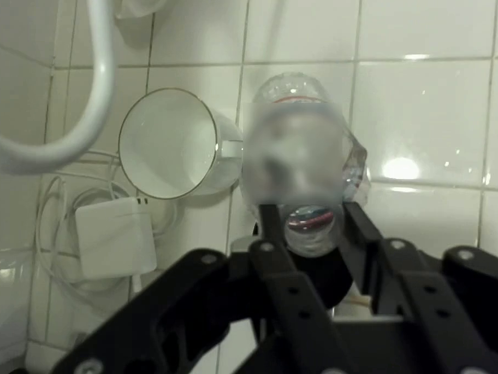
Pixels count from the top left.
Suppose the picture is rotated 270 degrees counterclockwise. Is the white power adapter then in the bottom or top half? top
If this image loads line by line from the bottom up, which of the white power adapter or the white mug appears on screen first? the white power adapter
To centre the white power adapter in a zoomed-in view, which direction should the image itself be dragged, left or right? right
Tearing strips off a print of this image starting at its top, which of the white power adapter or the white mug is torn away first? the white mug
